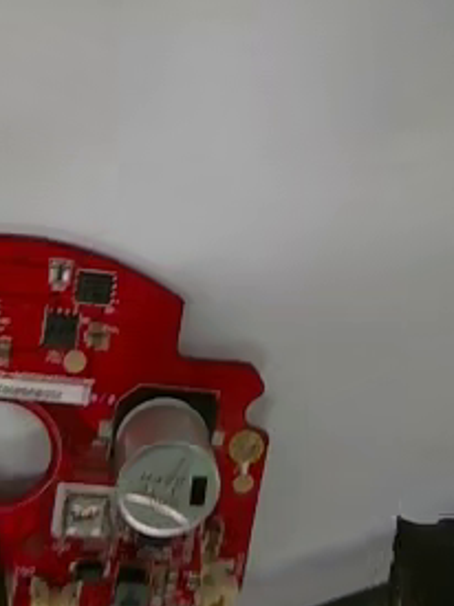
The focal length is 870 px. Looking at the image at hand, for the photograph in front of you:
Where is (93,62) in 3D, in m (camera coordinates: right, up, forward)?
(-0.020, 0.036, 0.126)

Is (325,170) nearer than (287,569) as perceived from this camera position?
Yes

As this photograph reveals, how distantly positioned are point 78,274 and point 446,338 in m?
0.07

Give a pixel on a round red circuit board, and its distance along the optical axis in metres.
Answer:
(5,362), 0.141 metres

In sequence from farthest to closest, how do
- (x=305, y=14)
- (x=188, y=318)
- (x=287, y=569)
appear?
(x=287, y=569), (x=188, y=318), (x=305, y=14)

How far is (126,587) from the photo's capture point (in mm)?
157

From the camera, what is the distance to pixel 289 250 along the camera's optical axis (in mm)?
144

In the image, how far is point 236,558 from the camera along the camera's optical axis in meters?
0.16

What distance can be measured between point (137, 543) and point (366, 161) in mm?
75

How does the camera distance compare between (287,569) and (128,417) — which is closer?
(128,417)

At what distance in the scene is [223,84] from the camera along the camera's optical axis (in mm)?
130

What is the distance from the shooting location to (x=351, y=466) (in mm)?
165

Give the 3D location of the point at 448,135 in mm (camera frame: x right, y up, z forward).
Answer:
(36, 27, 138)

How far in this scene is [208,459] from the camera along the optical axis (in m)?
0.14

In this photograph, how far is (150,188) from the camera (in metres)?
0.14

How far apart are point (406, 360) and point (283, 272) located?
0.03 metres

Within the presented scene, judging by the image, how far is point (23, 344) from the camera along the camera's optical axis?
0.14 meters
